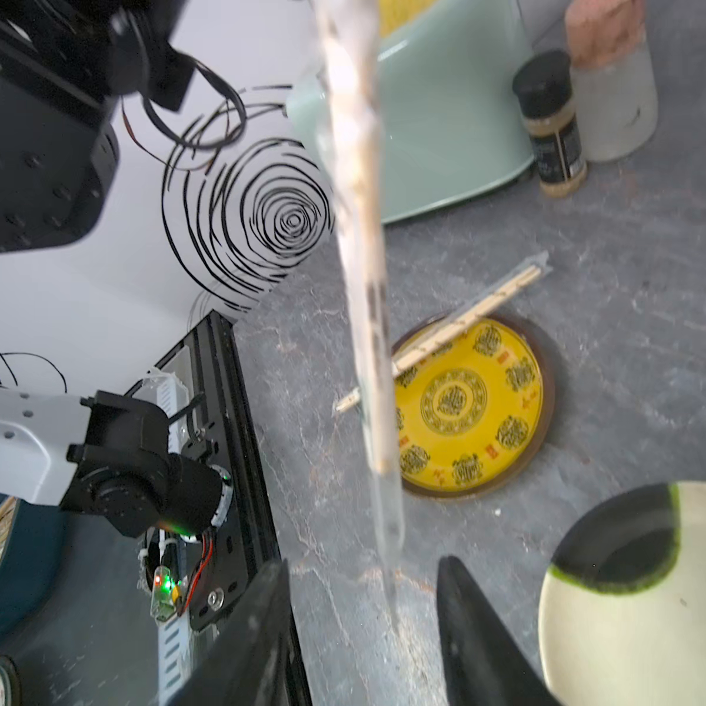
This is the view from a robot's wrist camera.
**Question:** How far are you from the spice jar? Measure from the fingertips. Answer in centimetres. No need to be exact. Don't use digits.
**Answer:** thirty-four centimetres

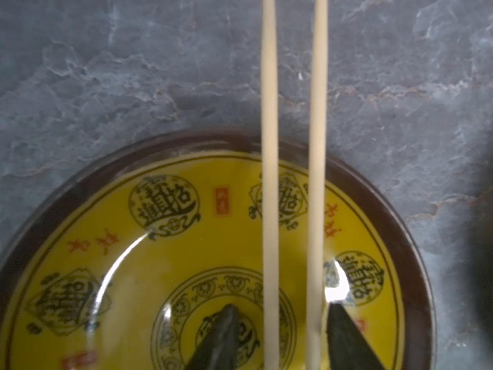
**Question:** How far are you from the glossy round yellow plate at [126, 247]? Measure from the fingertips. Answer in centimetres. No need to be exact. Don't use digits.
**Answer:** six centimetres

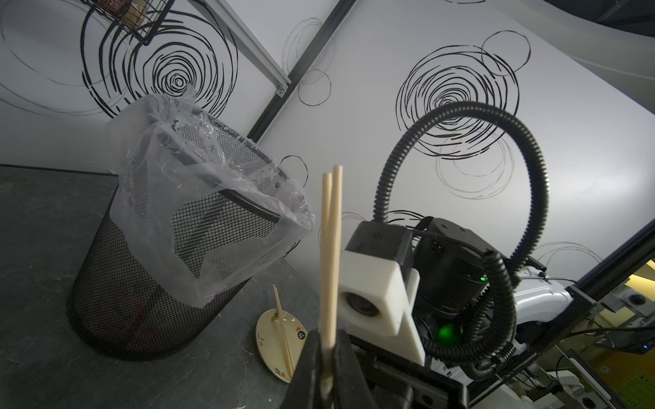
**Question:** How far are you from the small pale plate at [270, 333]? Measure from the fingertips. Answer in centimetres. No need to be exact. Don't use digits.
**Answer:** forty-five centimetres

